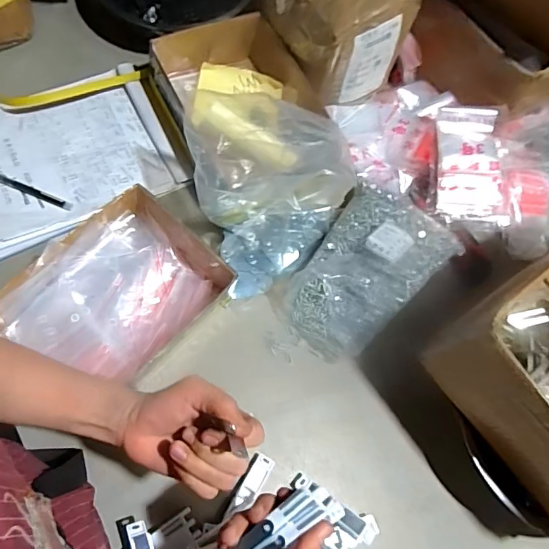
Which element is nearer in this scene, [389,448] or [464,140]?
[389,448]

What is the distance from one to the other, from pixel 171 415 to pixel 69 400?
92mm

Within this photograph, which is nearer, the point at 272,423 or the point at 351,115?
the point at 272,423

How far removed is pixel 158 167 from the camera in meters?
0.638

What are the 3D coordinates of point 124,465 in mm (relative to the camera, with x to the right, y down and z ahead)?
(-169, 216, 491)

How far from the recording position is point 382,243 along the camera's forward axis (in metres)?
0.585

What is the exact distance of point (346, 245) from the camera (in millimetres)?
609

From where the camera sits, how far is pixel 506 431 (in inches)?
19.18

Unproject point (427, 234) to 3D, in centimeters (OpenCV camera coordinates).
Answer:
(17.8, -4.4, 62.3)

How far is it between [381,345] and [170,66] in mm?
491

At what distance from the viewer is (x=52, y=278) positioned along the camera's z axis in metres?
0.527

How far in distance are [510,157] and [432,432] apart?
1.289 feet

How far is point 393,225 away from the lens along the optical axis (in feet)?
1.987

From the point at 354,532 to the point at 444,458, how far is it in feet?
0.571

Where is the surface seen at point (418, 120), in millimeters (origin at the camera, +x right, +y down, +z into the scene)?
(191, -210, 731)

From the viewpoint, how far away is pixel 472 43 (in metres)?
0.736

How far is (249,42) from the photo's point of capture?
731 millimetres

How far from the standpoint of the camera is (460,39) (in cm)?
74.2

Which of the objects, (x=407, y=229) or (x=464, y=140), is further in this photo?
(x=464, y=140)

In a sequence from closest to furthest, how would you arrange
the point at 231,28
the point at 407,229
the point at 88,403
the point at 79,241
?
the point at 88,403
the point at 79,241
the point at 407,229
the point at 231,28

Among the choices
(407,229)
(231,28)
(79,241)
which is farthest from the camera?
(231,28)

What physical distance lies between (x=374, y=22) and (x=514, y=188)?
289 mm

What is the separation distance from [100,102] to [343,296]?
43.1 centimetres
